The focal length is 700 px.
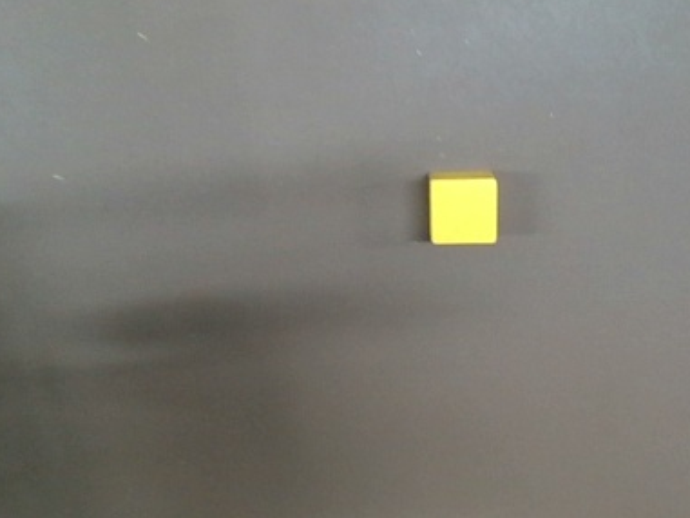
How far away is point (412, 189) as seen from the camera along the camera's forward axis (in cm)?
58.1

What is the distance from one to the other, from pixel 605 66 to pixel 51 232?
0.480 metres

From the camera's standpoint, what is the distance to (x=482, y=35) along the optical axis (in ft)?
1.786

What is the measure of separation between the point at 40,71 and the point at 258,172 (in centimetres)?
18.8

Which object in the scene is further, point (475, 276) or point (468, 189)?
point (475, 276)

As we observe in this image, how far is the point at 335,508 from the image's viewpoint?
26.18 inches

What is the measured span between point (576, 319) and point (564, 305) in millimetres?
18

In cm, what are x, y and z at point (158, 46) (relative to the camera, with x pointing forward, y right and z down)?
(57.7, -14.5, -16.7)

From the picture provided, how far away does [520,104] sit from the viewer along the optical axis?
55.4cm

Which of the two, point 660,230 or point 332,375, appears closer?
point 660,230

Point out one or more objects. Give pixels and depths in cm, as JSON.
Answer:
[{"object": "block", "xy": [460, 211], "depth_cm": 54.4}]

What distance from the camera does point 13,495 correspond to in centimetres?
70.0

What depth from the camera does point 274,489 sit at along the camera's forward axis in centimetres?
66.7

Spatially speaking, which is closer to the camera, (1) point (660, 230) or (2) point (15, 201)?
(1) point (660, 230)

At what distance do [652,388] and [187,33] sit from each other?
1.621 feet

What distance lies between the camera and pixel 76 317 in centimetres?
64.5

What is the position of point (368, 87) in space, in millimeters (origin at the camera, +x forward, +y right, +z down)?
(565, 20, -135)

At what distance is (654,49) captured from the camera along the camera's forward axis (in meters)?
0.531
